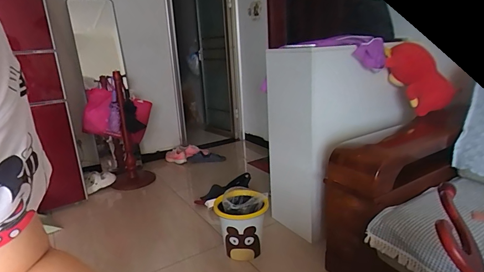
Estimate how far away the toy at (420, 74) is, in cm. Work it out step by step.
Opposite edges: (394, 45), (439, 109)
True size ≈ 36.7 cm
Size in the image = √((439 − 394)² + (109 − 45)²) = 78 px
Focal length ≈ 330 px
Depth = focal length × true size ÷ size in the image = 330 × 36.7 ÷ 78 = 155.3 cm
